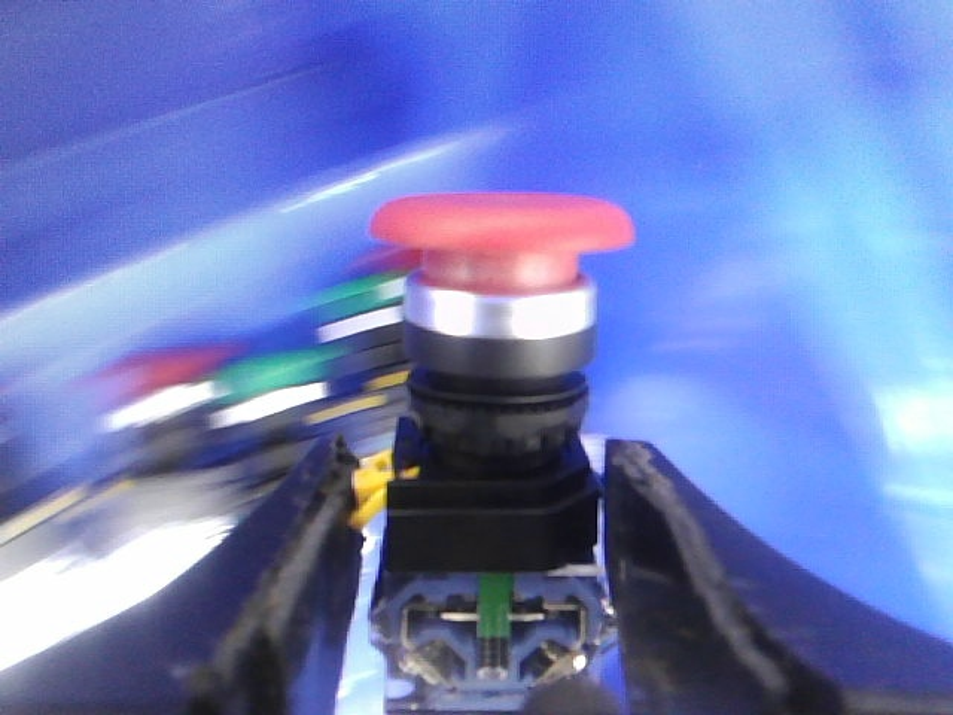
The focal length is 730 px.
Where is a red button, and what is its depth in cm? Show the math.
Location: (511, 245)
Edges: (502, 192), (502, 292)
Apparent size = 292 − 192 = 100 px
Real size ≈ 1.4 cm
Depth = focal length × real size / apparent size = 730 × 1.4 / 100 = 10.2 cm
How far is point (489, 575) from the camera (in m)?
0.10
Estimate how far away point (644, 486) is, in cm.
9.8
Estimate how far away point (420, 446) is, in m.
0.11
